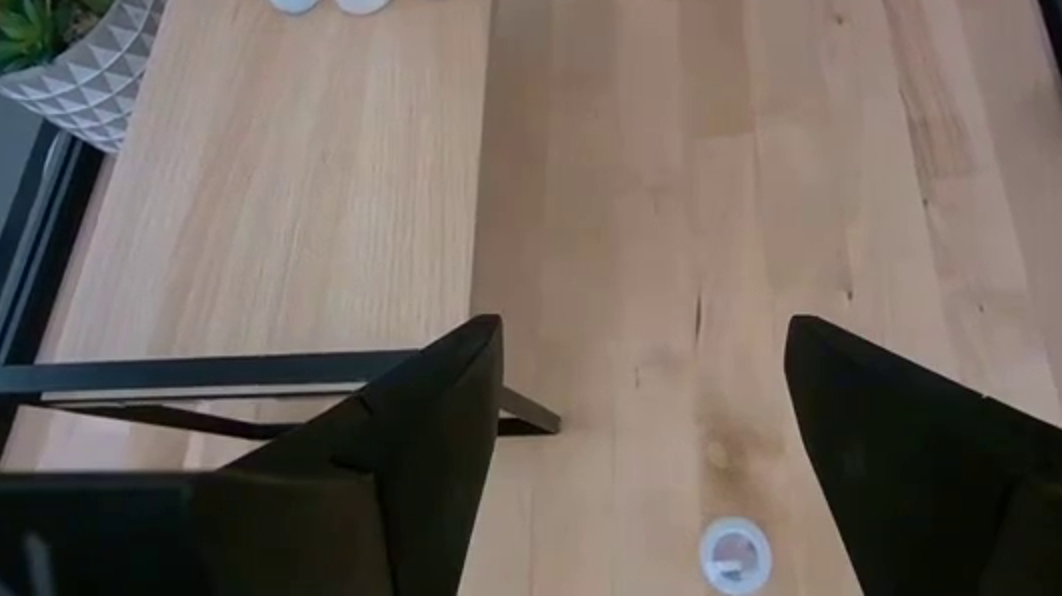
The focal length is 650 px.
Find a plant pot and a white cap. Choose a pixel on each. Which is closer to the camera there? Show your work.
Plant pot: pixel (79, 89), depth: about 41.4 cm
White cap: pixel (735, 555), depth: about 32.9 cm
Depths: 32.9 < 41.4
Closer to the camera: white cap
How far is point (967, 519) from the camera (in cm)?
6.4
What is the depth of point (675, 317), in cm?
38.7
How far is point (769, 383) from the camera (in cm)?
36.3
